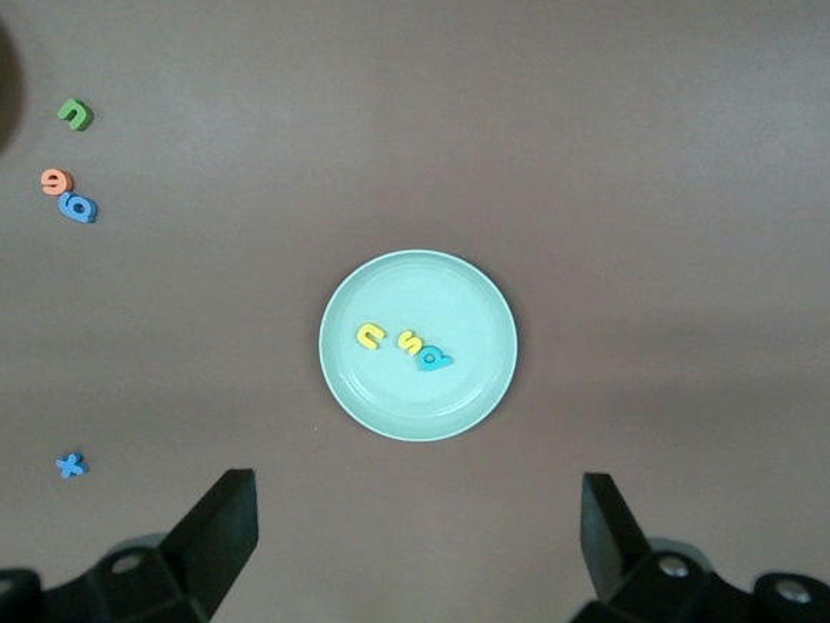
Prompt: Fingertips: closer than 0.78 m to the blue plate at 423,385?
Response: yes

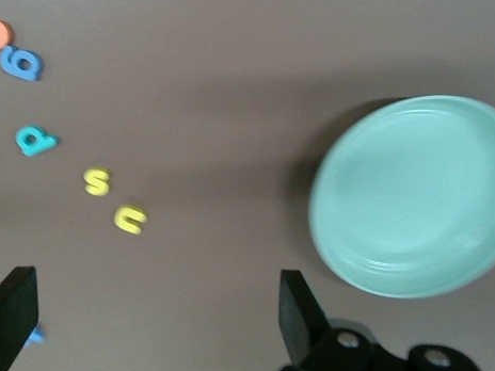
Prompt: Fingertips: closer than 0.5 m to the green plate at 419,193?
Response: yes

